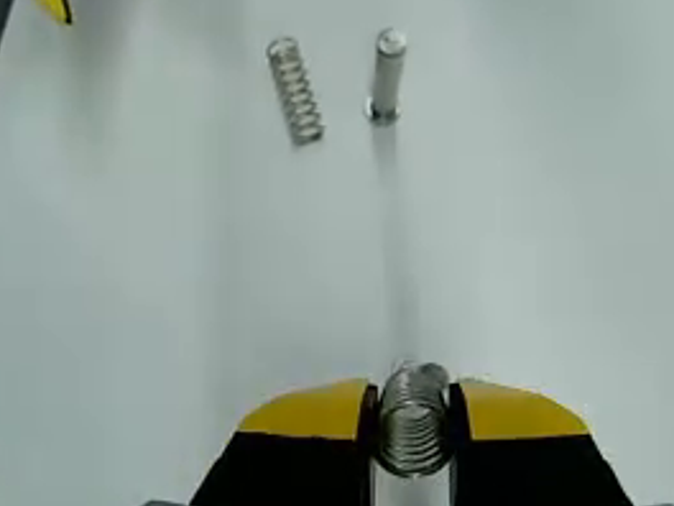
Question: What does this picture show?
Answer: A gripper with yellow and black fingers holds a metal coil spring above a pale surface where another spring and a metal pin lie.

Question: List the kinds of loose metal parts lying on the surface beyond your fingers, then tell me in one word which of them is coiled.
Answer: Spring

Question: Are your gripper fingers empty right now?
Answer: No, they are holding a metal coil.

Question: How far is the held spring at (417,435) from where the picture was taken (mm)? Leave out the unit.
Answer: 114

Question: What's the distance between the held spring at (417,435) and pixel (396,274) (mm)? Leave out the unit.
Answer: 121

